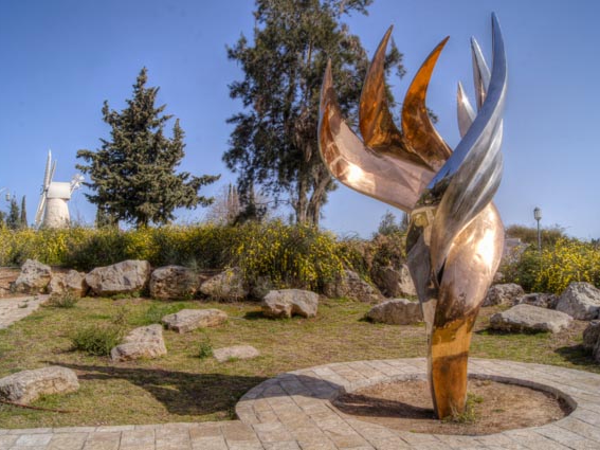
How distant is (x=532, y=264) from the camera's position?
1238 cm

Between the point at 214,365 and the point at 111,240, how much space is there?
880 cm

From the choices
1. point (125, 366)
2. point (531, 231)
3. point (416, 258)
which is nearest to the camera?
point (416, 258)

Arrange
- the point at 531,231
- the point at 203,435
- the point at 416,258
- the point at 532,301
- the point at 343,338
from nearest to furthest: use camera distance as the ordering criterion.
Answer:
the point at 203,435
the point at 416,258
the point at 343,338
the point at 532,301
the point at 531,231

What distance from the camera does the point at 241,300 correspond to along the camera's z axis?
11384mm

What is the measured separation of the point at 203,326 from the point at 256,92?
11777 mm

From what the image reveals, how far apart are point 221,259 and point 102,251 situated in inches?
148

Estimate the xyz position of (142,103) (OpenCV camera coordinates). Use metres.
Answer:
(-7.99, -6.17, 26.35)

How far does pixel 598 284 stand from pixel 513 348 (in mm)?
4643

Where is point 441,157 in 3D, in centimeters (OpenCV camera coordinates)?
(144, -69, 530)

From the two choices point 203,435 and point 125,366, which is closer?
point 203,435

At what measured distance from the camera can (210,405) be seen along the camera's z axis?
5.08 meters

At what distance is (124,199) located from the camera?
2477 cm

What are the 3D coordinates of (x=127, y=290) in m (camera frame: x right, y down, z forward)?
(-3.86, 1.47, 11.64)

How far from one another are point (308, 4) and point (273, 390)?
1676cm

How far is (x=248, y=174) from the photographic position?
19209mm

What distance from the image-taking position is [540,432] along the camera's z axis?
3.70m

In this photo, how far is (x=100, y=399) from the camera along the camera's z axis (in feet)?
16.7

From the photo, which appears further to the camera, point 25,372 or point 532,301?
point 532,301

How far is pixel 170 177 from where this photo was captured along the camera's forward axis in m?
25.4

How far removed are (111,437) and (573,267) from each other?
1047 cm

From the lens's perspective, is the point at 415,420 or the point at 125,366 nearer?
the point at 415,420

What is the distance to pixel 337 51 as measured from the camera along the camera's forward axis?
18.5 meters
